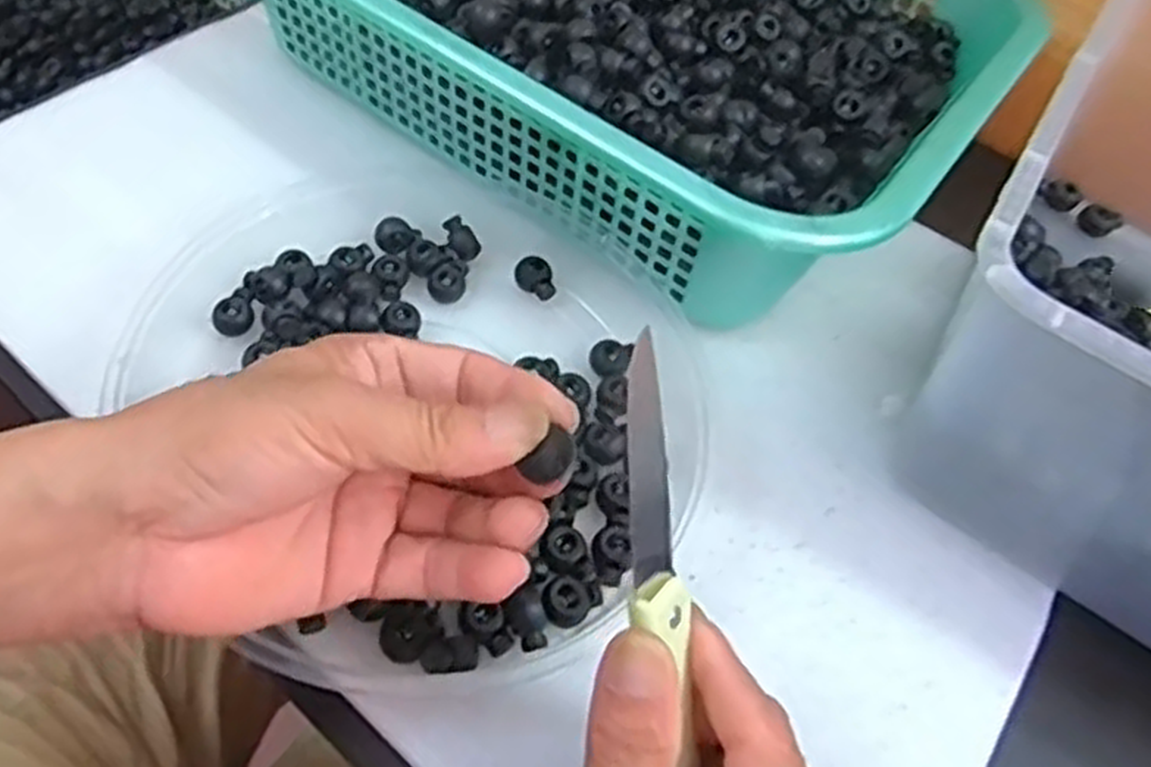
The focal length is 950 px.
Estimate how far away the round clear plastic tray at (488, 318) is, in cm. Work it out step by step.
Endpoints: (102, 404), (702, 404)
Actual size ≈ 25.4 cm
Size in the image = 702 - 102 = 600 px
Distance = focal length * actual size / size in the image = 950 * 25.4 / 600 = 40.2 cm
